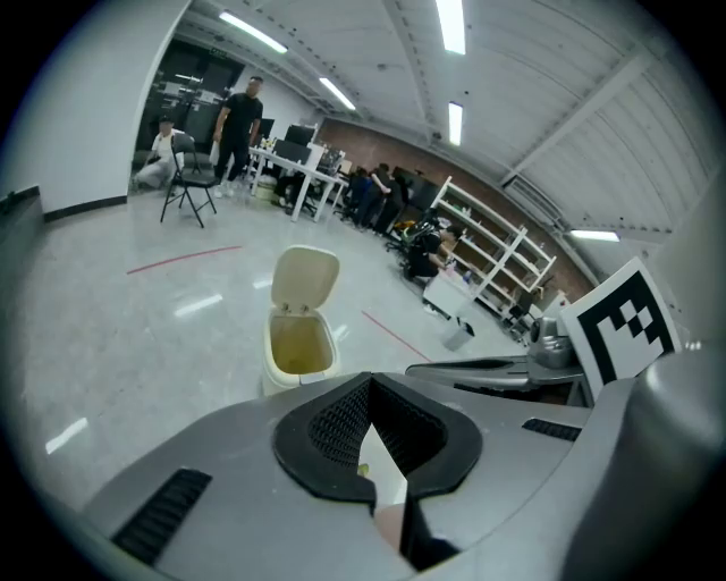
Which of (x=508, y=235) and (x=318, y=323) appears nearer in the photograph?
(x=318, y=323)

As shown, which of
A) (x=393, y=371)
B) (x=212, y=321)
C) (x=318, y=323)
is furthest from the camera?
(x=393, y=371)

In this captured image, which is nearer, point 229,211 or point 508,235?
point 229,211

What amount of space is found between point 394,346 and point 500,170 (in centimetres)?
436.2

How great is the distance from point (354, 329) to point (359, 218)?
2.827 meters

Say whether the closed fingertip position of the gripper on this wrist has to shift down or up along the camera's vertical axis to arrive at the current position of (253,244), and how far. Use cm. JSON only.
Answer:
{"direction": "up", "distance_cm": 46.1}

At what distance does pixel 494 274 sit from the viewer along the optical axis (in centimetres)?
323.1

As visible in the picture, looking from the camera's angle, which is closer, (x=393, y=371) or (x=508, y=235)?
(x=393, y=371)

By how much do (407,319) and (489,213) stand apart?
11.339ft

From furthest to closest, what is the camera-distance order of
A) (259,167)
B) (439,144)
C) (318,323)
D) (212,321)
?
(439,144) → (259,167) → (212,321) → (318,323)

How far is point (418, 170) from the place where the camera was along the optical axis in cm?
331.5

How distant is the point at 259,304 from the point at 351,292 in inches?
30.51

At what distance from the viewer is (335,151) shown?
192.3 cm

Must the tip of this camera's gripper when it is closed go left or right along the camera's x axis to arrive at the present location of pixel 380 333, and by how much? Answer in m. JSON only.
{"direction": "right", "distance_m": 0.098}

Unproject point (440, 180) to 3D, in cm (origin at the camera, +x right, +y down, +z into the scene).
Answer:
(182.6, -268.4, 362.4)

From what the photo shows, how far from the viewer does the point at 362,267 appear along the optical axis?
2.072 m

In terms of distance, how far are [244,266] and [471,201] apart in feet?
13.971

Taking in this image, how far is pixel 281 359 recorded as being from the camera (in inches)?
26.46

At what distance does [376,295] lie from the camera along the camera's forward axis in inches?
66.26

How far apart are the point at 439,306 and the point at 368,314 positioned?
1.093 meters

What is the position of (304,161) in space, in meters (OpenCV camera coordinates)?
(-0.800, -1.661, 1.851)

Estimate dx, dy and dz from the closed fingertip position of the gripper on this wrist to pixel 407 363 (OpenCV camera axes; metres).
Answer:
(0.279, 0.461, 1.012)

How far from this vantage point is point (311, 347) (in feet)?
2.131

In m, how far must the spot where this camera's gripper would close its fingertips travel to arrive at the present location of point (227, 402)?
0.747

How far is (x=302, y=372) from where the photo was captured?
0.702m

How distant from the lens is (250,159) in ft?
9.316

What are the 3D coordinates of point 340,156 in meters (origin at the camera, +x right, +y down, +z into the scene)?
(-0.452, -2.370, 2.572)
